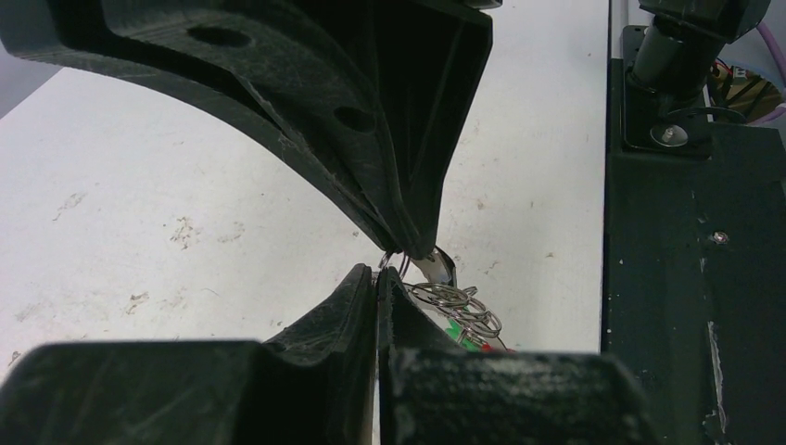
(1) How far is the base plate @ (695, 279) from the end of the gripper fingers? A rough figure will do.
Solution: The gap is 10 in.
